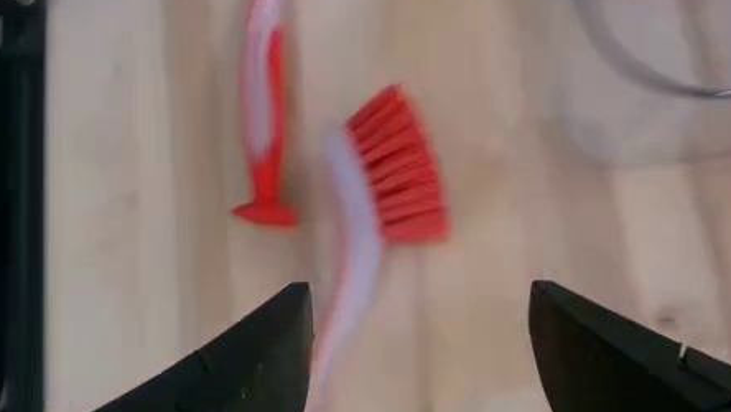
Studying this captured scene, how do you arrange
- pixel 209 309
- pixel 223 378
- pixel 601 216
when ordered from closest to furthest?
1. pixel 223 378
2. pixel 601 216
3. pixel 209 309

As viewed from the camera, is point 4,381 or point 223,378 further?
point 4,381

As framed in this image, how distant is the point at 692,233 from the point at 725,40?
8.8 centimetres

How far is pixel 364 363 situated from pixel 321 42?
15.5cm

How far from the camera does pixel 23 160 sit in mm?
284

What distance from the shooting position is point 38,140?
287 millimetres

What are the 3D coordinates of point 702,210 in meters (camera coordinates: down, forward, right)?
(0.002, 0.220, 0.142)

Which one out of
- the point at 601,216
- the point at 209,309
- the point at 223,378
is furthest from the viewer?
the point at 209,309

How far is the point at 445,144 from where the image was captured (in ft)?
0.808

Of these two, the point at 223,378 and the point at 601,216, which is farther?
the point at 601,216

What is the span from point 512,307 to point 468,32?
0.129 metres

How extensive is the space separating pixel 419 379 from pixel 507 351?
4.0 cm

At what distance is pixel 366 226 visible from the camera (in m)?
0.222

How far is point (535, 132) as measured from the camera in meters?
0.240

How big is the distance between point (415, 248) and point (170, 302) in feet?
0.392

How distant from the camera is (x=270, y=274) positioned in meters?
0.250

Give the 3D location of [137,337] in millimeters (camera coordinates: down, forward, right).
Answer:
(62, 256, -108)

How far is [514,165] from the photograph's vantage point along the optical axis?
0.783 ft

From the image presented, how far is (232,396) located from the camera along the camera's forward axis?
64 mm

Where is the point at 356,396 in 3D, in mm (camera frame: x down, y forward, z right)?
(83, 233, -4)

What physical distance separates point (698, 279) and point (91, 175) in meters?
0.288

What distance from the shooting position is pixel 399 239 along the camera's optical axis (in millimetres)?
221
